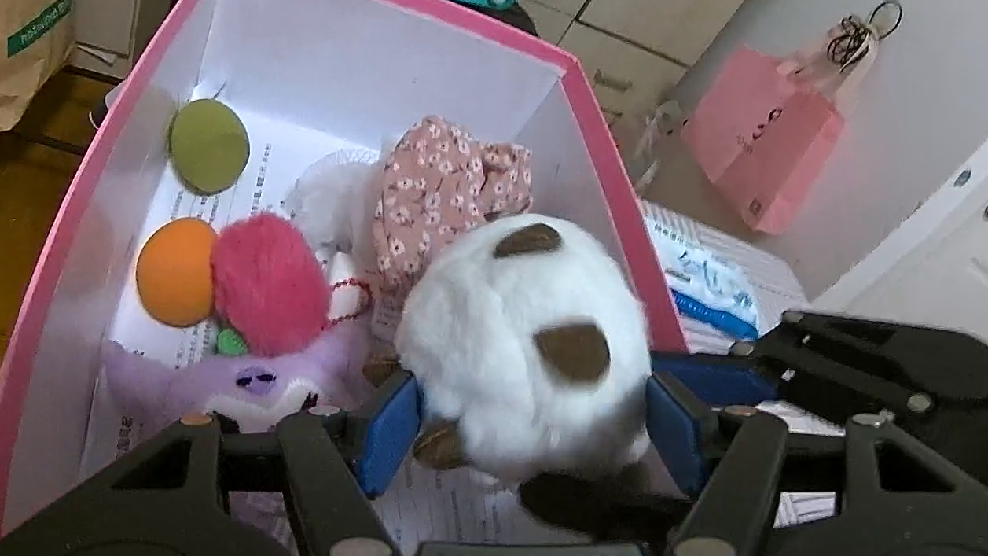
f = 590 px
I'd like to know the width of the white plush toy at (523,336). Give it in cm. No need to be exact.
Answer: About 7 cm
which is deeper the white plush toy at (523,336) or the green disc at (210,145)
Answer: The green disc
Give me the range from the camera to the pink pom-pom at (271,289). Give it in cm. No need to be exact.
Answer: About 20 cm
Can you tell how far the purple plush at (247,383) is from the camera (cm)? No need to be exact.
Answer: About 19 cm
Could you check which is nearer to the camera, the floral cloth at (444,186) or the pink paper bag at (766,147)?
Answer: The floral cloth
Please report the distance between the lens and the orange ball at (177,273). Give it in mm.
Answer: About 198 mm
